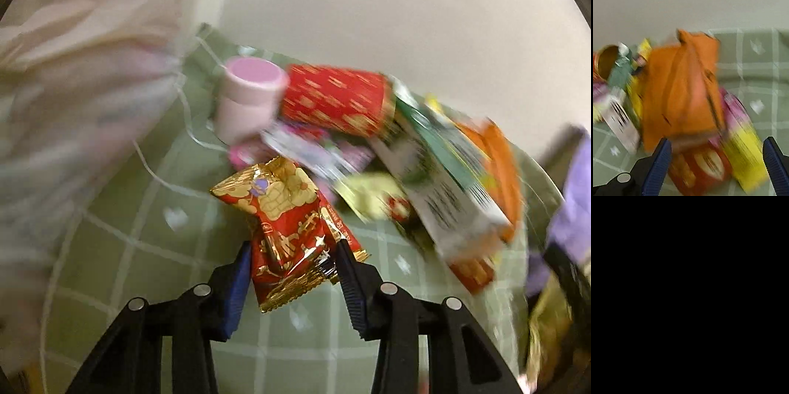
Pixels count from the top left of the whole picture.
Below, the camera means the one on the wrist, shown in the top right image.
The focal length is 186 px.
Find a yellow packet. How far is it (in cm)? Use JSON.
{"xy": [745, 154], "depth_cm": 19.6}
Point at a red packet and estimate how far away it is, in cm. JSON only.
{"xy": [700, 170], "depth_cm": 18.4}
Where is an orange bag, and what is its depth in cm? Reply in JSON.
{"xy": [683, 90], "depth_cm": 18.6}
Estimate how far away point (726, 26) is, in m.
0.263
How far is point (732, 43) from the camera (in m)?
0.239
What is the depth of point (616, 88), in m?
0.191
